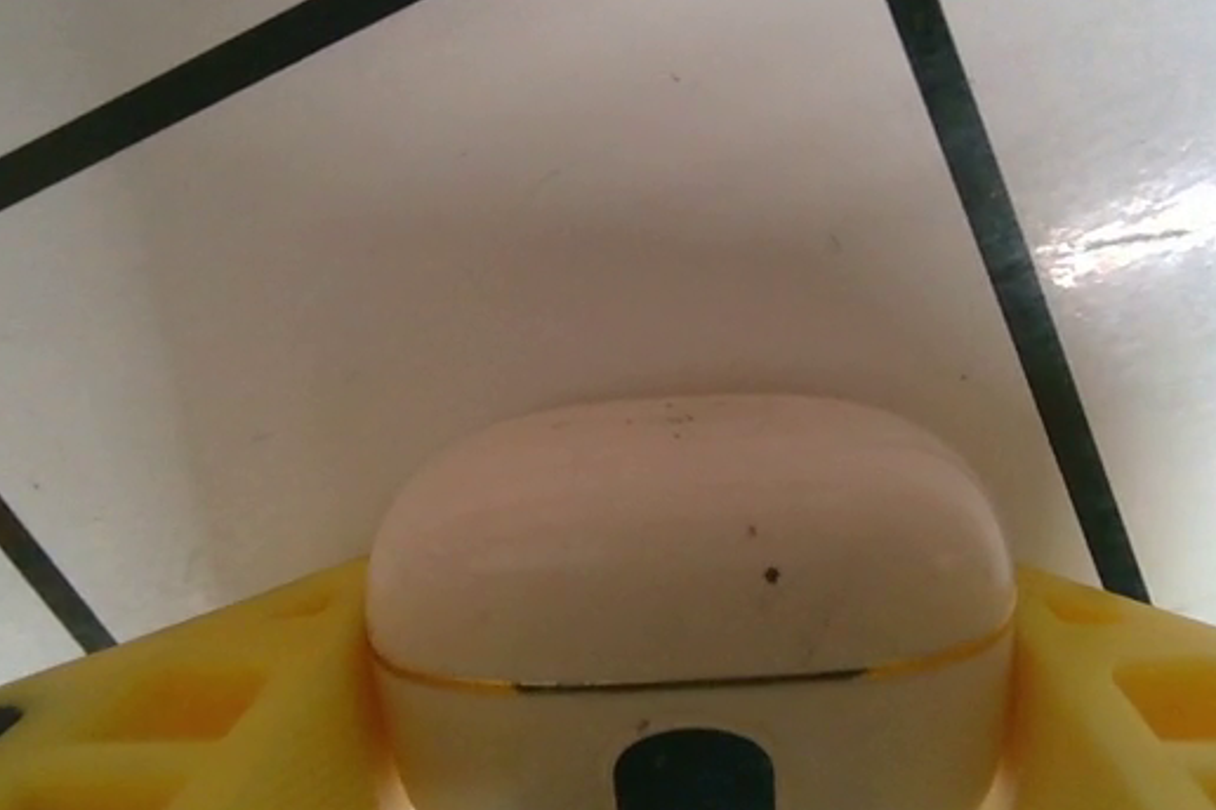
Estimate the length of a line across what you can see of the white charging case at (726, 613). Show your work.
True size ≈ 5.0 cm
Endpoints: (368, 613), (1012, 613)
Size in the image = 1012 - 368 = 644 px
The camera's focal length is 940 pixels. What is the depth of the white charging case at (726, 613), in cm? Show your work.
Depth = focal length × true size / size in the image = 940 × 5.0 / 644 = 7.3 cm
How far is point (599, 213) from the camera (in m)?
0.08
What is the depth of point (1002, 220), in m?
0.08
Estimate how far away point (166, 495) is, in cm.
9.1
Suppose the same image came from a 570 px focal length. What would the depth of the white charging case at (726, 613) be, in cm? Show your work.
Depth = focal length × true size / size in the image = 570 × 5.0 / 644 = 4.4 cm
